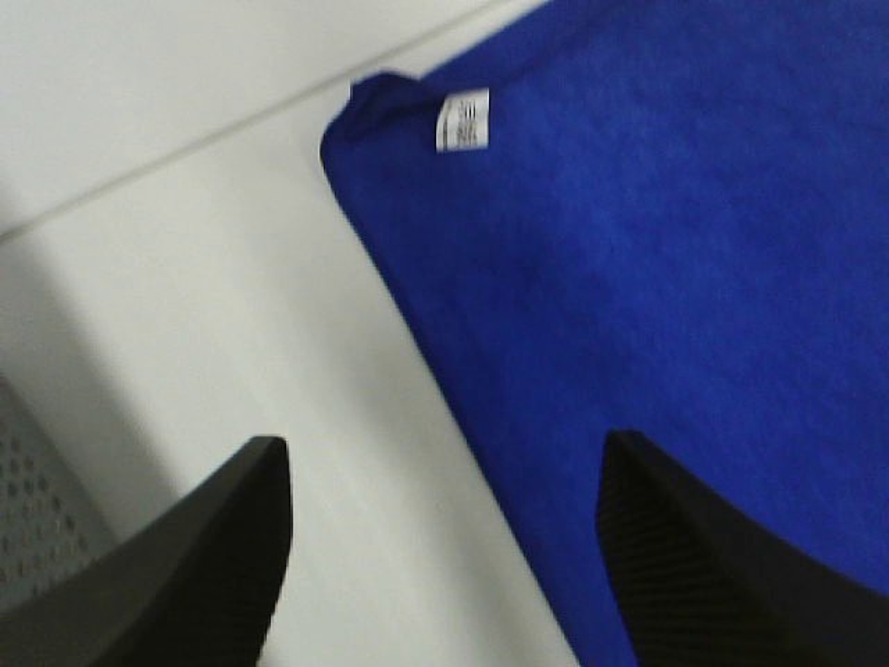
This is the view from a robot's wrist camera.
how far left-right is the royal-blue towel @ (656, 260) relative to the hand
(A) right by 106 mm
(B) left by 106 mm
A
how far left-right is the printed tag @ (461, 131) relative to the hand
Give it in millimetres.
right by 13 mm
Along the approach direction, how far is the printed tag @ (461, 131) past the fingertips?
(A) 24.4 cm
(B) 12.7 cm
A
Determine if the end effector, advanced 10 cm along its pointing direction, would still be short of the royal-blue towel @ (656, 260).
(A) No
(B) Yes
B
